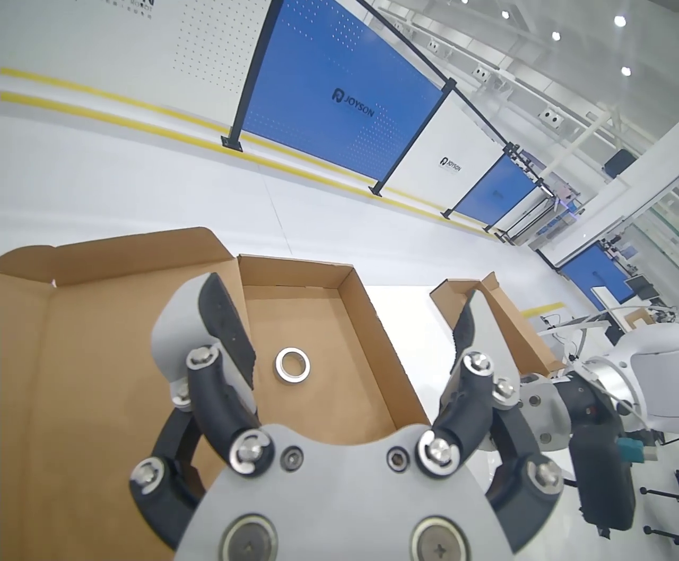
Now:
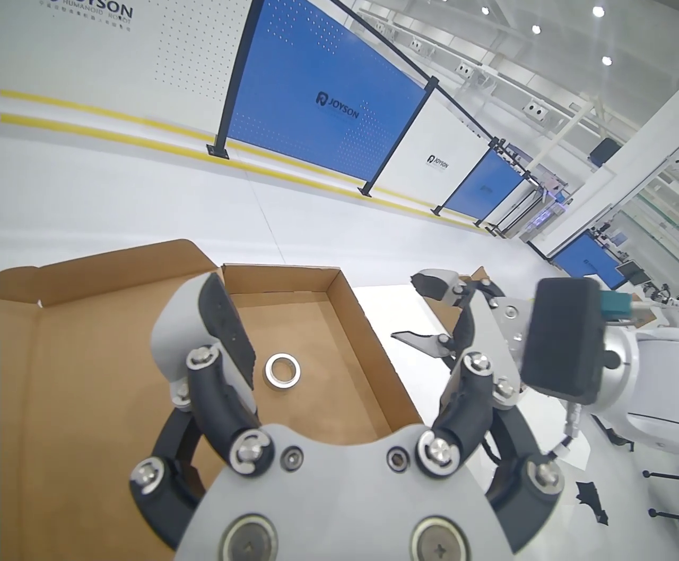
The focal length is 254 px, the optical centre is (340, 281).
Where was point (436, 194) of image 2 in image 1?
[447, 197]
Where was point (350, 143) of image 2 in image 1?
[364, 141]
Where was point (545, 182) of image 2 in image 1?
[557, 190]
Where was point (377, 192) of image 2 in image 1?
[388, 192]
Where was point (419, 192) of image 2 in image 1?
[430, 194]
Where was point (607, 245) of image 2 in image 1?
[616, 257]
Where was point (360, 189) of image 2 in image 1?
[371, 188]
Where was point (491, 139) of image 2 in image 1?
[506, 144]
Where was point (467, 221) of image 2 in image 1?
[476, 226]
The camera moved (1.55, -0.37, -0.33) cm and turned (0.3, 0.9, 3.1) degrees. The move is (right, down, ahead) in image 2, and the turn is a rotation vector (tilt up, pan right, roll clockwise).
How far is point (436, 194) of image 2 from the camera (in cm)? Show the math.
In image 1: (447, 197)
Lens distortion: small
With the camera's turn undone = (447, 197) rotated by (-0.3, -0.9, -3.1) degrees = (438, 193)
Disparity in x = 438 - 436 = 2 px, too small to triangulate
Depth by eye ≈ 323.2 cm
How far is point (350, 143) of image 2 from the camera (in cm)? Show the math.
In image 1: (364, 141)
Lens distortion: small
With the camera's turn undone = (364, 141) rotated by (-0.3, -0.9, -3.1) degrees = (352, 142)
Disparity in x = 352 - 350 = 2 px, too small to triangulate
Depth by eye ≈ 221.7 cm
